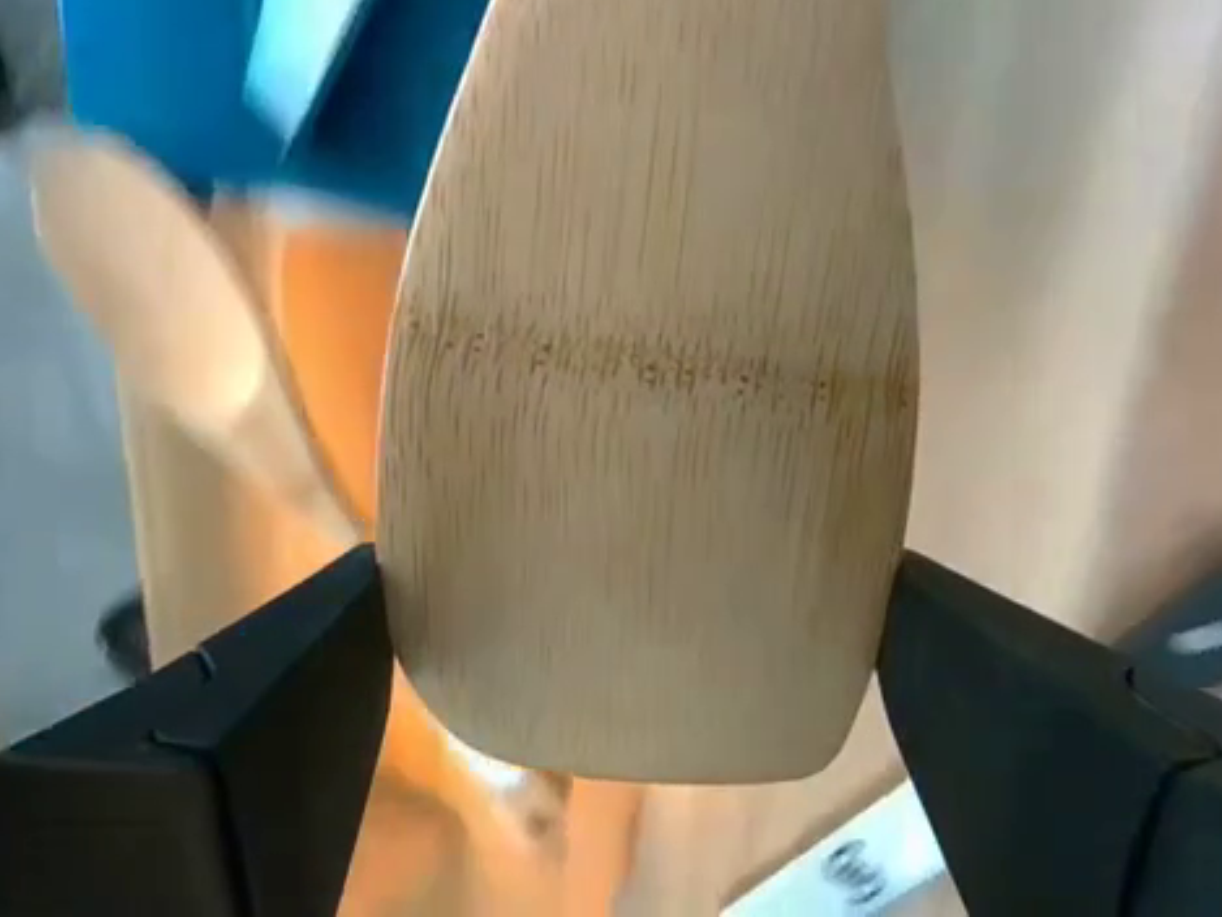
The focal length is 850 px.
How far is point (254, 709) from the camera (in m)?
0.067
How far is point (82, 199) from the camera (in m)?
0.239
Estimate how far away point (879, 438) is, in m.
0.094
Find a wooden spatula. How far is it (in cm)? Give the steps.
Position in the image: (647, 425)
Edges: (386, 380), (915, 380)
Size in pixels = 915 − 386 = 529 px
Real size ≈ 5.8 cm
Distance from the camera = focal length × real size ÷ size in pixels = 850 × 5.8 ÷ 529 = 9.3 cm
